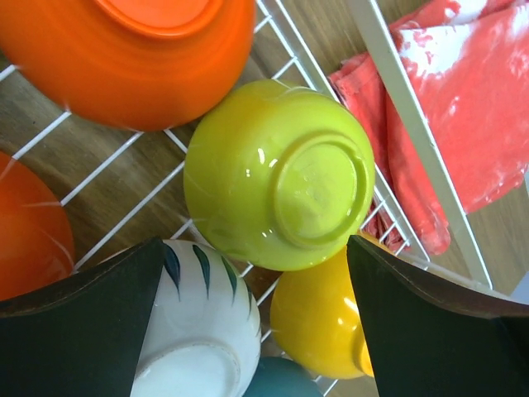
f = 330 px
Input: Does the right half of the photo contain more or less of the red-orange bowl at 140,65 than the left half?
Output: less
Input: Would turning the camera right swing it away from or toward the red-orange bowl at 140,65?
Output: away from
